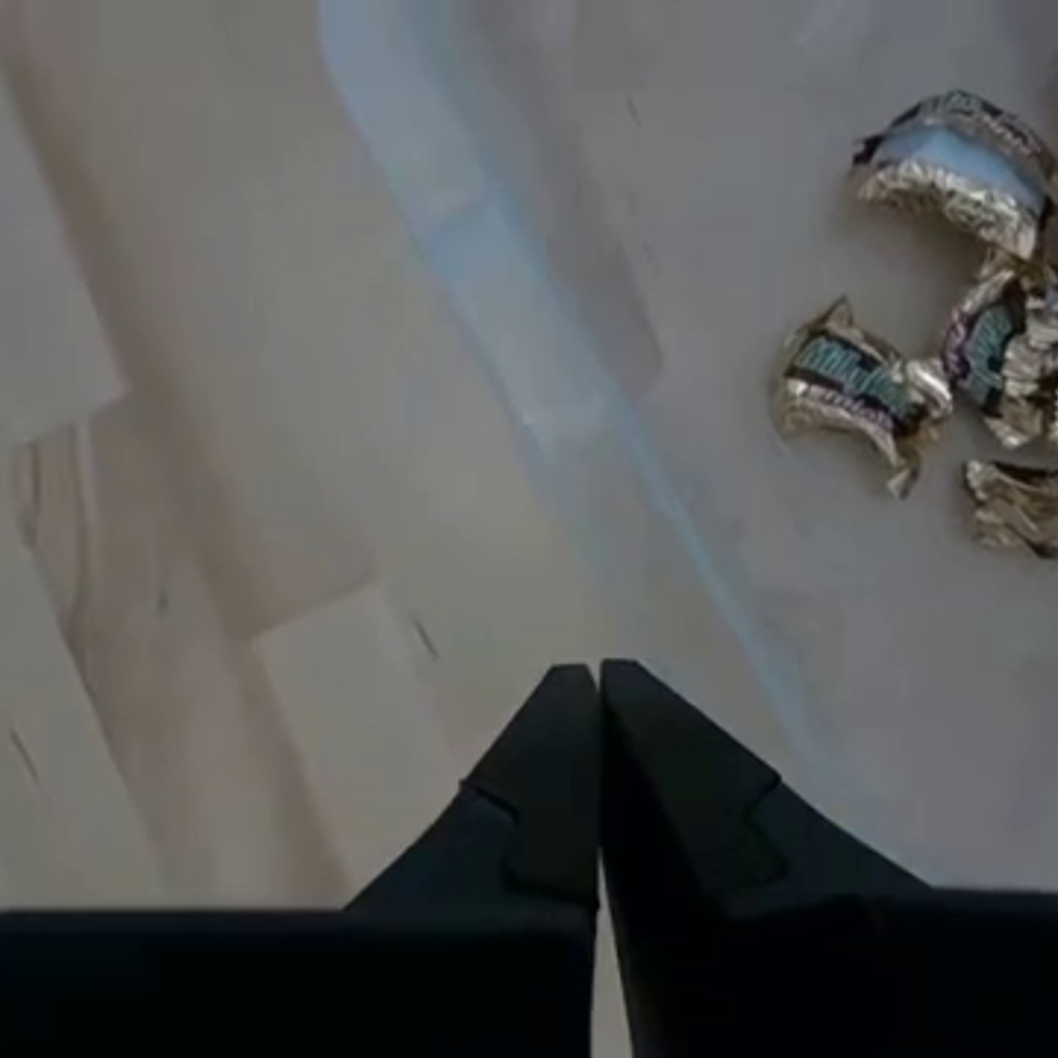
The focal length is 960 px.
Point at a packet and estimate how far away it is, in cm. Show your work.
Pixel: (850, 386)
Edges: (784, 352), (935, 431)
Apparent size = √((935 − 784)² + (431 − 352)²) = 170 px
Real size ≈ 4.3 cm
Distance from the camera = focal length × real size ÷ apparent size = 960 × 4.3 ÷ 170 = 24.3 cm
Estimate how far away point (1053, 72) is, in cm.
23.7
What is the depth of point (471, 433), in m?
0.26
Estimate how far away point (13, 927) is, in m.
0.04
